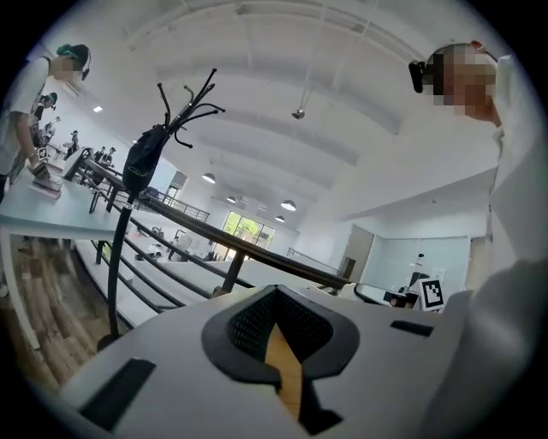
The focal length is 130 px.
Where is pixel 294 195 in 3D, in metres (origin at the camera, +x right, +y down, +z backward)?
(0.970, -1.146, -5.851)

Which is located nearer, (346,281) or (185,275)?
(346,281)

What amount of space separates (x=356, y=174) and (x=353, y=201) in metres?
0.822

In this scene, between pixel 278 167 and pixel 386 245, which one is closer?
pixel 386 245

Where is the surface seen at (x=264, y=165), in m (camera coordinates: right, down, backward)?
(-0.371, -2.047, -4.676)

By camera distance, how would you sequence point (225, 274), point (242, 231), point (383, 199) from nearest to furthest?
point (225, 274) → point (383, 199) → point (242, 231)

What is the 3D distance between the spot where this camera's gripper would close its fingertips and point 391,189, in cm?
236.0

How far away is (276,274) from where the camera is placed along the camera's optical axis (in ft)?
7.132

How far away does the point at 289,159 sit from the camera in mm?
3924

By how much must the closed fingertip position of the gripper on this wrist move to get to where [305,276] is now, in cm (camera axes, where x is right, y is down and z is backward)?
(18.3, 29.2, -63.0)

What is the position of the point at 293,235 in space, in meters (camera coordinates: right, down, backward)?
(1.093, 0.878, -7.227)

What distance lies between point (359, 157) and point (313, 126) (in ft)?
4.637

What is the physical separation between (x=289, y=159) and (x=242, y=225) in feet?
14.760

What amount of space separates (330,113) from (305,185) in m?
2.922

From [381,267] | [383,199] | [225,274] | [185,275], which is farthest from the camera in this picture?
[381,267]

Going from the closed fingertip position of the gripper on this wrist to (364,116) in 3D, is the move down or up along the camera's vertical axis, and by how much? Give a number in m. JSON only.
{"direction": "up", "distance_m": 2.050}

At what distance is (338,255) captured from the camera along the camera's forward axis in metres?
3.322

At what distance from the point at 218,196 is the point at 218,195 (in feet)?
0.164

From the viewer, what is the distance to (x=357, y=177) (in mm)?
2793

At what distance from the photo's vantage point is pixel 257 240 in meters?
7.094

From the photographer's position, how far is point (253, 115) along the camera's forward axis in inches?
110.25

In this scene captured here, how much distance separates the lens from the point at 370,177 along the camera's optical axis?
222.5cm

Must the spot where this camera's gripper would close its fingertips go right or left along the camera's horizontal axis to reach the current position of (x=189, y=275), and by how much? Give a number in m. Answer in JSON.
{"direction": "left", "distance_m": 1.538}

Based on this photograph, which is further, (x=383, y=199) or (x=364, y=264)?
(x=364, y=264)

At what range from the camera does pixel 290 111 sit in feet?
7.860

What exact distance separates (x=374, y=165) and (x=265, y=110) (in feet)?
9.139

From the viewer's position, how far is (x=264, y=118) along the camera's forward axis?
2.823 m
